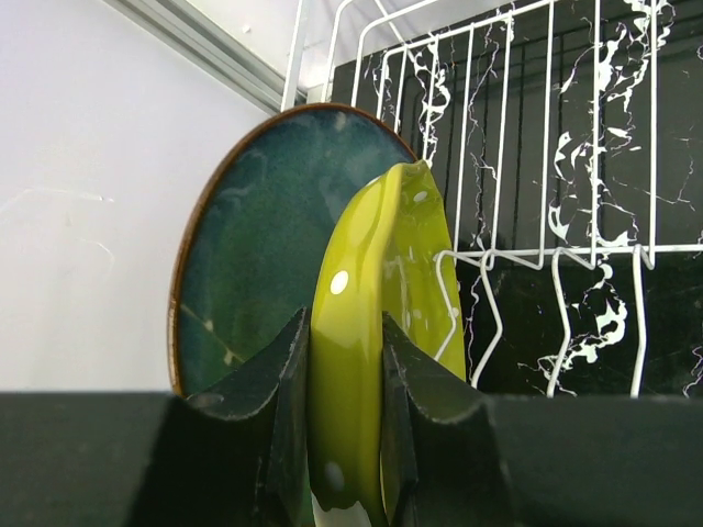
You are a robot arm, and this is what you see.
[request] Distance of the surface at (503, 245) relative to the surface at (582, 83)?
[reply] 12.7 cm
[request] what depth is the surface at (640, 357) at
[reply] 24.9 cm
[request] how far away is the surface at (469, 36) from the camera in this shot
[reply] 36.0 cm
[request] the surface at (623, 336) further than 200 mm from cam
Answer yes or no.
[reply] yes
